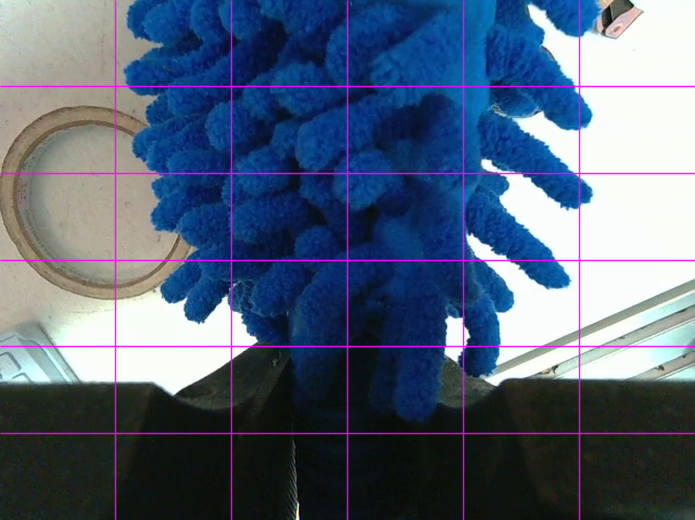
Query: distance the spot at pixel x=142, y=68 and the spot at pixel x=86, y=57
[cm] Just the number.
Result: 12.7
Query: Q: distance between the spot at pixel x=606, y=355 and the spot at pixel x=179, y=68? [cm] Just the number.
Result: 27.0
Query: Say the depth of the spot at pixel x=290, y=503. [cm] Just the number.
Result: 9.4
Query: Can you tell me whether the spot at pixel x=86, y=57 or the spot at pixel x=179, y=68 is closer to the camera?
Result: spot at pixel x=179, y=68
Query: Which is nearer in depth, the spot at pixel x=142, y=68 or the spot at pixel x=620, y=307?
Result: spot at pixel x=142, y=68
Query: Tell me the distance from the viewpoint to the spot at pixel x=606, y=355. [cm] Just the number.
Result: 25.4
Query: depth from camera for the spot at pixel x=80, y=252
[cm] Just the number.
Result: 21.6
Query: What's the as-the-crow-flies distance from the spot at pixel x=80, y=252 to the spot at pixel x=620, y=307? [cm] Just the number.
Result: 29.9
